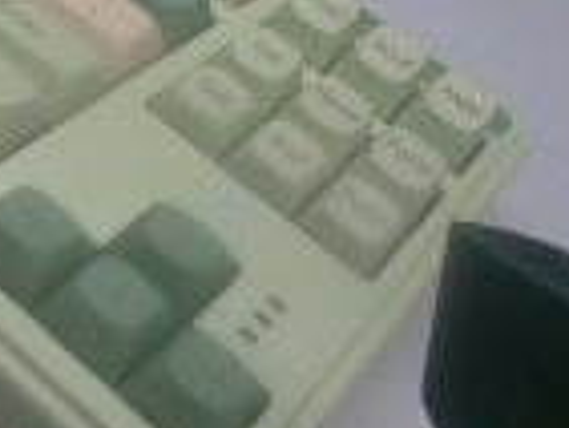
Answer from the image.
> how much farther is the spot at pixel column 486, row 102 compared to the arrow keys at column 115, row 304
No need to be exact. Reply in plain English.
The gap is 77 mm.
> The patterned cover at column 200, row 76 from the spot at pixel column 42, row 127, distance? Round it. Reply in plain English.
This photo doesn't show any patterned cover.
